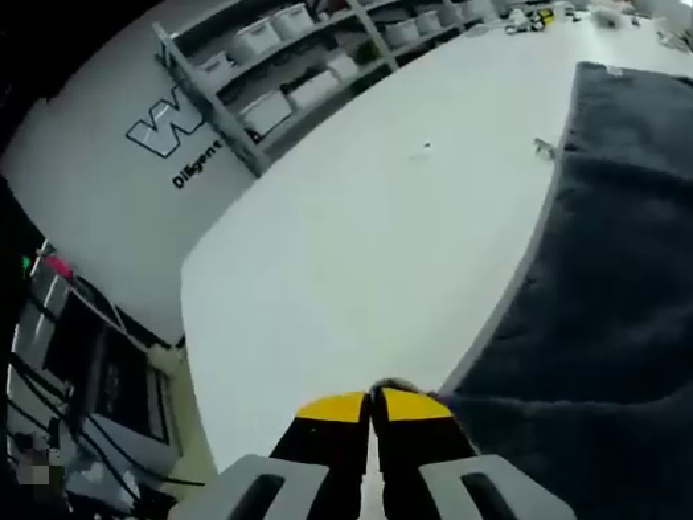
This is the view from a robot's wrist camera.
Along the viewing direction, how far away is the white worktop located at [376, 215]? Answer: 34 centimetres or so.
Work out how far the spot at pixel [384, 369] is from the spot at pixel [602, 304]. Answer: It comes to 17 centimetres.
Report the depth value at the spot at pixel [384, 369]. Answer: The camera is 20 centimetres from the spot at pixel [384, 369].
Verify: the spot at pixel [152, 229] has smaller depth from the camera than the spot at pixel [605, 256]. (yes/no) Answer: no
